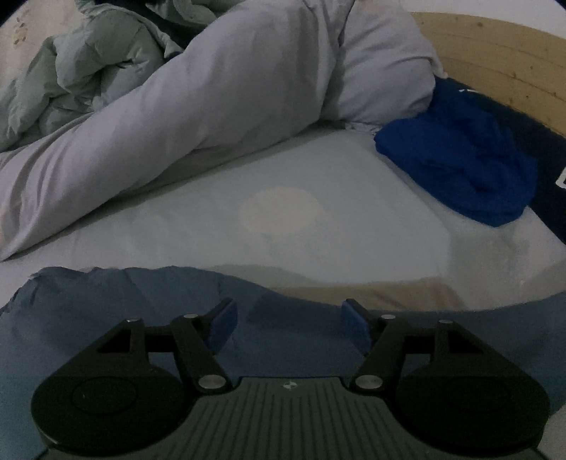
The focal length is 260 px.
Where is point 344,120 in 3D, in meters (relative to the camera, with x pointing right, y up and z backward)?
(0.102, 0.232, -0.473)

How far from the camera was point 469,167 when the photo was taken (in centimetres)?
28.8

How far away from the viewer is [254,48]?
0.974ft

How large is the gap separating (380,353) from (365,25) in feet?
1.748

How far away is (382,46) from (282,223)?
0.405m

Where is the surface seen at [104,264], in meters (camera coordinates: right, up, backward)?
(-0.194, -0.027, -0.219)

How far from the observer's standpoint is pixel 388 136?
0.362 m

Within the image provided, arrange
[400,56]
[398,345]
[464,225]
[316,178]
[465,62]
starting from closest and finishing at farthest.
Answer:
[398,345] → [464,225] → [316,178] → [400,56] → [465,62]

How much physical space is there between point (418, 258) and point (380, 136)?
0.797ft

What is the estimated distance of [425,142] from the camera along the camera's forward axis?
1.024 ft

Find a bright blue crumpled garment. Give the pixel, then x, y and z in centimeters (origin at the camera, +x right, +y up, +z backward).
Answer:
(466,163), at (23.8, 10.3, -29.0)

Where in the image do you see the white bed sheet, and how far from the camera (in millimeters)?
[353,230], 239 millimeters

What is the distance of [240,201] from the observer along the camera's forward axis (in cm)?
28.3

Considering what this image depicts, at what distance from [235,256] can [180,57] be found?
26.6 centimetres

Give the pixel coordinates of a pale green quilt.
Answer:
[70, 77]

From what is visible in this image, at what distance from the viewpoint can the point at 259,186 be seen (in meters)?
0.302

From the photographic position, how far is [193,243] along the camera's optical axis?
9.34 inches

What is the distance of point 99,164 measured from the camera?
26.2 centimetres

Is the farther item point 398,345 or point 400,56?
point 400,56

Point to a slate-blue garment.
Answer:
[142,311]

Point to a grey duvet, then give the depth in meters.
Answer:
(212, 106), 0.310 meters

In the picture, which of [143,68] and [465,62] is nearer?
[143,68]
